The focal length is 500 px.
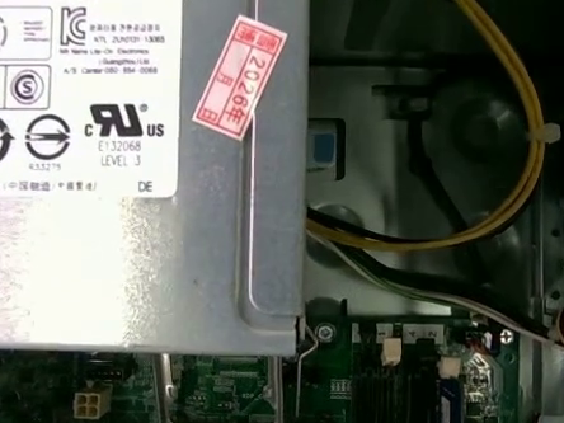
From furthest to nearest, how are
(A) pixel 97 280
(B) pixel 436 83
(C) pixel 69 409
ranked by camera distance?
1. (B) pixel 436 83
2. (C) pixel 69 409
3. (A) pixel 97 280

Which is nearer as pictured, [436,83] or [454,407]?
[454,407]

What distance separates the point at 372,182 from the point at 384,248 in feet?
0.165

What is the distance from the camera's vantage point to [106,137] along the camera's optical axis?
0.213 ft

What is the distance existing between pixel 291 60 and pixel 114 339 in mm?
42

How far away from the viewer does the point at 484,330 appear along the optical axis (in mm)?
199

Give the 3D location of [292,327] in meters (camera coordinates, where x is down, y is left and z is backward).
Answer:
(0.015, -0.001, -0.062)

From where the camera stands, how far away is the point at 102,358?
7.85 inches

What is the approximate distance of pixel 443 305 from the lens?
0.205 m

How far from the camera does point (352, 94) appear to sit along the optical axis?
0.731 ft

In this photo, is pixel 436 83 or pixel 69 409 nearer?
pixel 69 409

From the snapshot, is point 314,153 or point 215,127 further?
point 314,153

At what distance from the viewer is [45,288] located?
6.3cm

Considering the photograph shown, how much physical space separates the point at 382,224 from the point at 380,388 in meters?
0.068

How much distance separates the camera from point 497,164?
8.63 inches

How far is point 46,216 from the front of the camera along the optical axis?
0.064 meters

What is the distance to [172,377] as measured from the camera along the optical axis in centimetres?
19.9

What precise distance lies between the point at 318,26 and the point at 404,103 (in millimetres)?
54

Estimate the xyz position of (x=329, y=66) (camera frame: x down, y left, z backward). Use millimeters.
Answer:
(-63, -21, -224)

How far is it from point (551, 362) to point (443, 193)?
0.274 feet

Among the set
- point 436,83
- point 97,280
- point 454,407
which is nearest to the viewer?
point 97,280

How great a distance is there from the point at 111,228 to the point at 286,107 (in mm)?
27

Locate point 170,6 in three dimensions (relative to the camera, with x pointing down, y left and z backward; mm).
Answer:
(-26, 14, -67)
